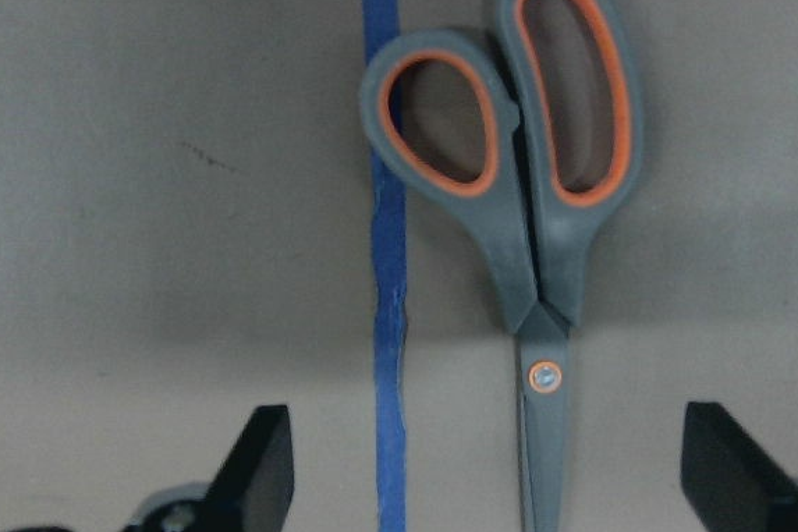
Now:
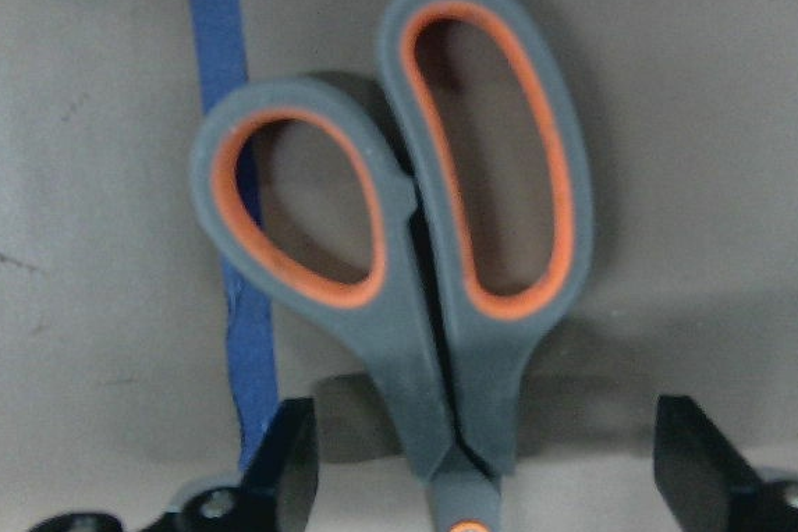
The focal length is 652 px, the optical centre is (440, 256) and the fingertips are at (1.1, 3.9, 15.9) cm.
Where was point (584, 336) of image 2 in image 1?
[632, 226]
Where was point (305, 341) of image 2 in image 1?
[429, 227]
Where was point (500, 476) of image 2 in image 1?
[570, 327]
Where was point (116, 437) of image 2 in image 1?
[285, 299]
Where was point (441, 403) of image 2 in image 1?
[530, 269]
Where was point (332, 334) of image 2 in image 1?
[454, 216]
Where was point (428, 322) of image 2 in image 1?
[523, 208]
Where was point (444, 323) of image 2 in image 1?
[534, 210]
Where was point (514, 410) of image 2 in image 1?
[582, 276]
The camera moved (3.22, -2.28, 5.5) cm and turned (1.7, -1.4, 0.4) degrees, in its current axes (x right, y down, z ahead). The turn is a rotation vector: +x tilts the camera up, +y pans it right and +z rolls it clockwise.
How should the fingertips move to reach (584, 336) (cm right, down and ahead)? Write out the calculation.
Same point in image 1: (632, 226)
Lens distortion: small
With the camera's turn undone = (632, 226) rotated by (-1.7, 1.4, -0.4) degrees = (649, 244)
Parallax in y = 244 - 336 = -92 px
Pixels from centre = 244 - 256 = -12 px
Depth = (focal length × move down - pixels from centre × move ahead) / parallax = (652 × (-2.28) - (-12) × 5.5) / (-92) = (-1486.56 - (-66)) / (-92) = -1420.56 / (-92) = 15.4 cm
Right of the camera = (x - centre x) × depth / focal length = (584 - 440) × 15.4 / 652 = 3.4 cm
Down from the camera = (y - centre y) × depth / focal length = (336 - 256) × 15.4 / 652 = 1.9 cm
Offset = (right, down, depth) - fingertips = (3.4, 1.9, 15.4) - (1.1, 3.9, 15.9) = (2.3, -2.0, -0.5) cm
Between the fingers? no
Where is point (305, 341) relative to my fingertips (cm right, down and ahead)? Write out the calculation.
Same point in image 1: (429, 227)
Lens distortion: small
With the camera's turn undone = (429, 227) rotated by (-1.7, 1.4, -0.4) degrees = (445, 246)
Parallax in x = 445 - 305 = 140 px
Pixels from centre = 445 - 440 = 5 px
Depth = (focal length × move right - pixels from centre × move ahead) / parallax = (652 × 3.22 - 5 × 5.5) / 140 = (2099.44 - 27.5) / 140 = 2071.94 / 140 = 14.8 cm
Right of the camera = (x - centre x) × depth / focal length = (305 - 440) × 14.8 / 652 = -3.1 cm
Down from the camera = (y - centre y) × depth / focal length = (341 - 256) × 14.8 / 652 = 1.9 cm
Offset = (right, down, depth) - fingertips = (-3.1, 1.9, 14.8) - (1.1, 3.9, 15.9) = (-4.2, -2.0, -1.1) cm
Between the fingers? no
